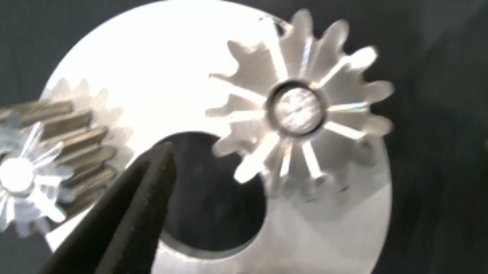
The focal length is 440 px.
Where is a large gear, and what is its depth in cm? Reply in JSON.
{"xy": [305, 127], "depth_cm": 11.3}
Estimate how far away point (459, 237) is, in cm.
16.0
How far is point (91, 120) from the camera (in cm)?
15.8
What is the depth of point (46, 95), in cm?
15.8
